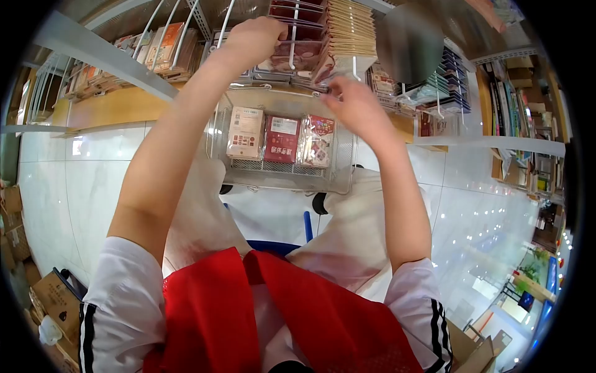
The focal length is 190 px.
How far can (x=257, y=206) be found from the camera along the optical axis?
720 millimetres

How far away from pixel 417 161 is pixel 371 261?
0.762 m

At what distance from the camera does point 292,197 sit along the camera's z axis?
2.444 feet

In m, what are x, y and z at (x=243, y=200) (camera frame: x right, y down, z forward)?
(-0.164, 0.054, 0.706)

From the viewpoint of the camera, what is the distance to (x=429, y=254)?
222mm

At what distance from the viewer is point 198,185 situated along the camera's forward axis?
277 millimetres

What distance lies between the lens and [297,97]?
489mm

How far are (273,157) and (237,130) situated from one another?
0.136 meters

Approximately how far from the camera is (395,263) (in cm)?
25.5

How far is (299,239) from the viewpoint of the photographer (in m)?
0.777

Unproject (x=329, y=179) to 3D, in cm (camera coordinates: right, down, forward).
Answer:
(13.6, -2.0, 59.8)

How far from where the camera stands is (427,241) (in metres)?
0.220

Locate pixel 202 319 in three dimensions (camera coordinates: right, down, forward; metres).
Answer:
(-0.080, 0.126, 0.136)

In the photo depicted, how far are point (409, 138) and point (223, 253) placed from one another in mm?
827

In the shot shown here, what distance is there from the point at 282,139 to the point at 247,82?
224 mm

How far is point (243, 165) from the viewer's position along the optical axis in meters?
0.575
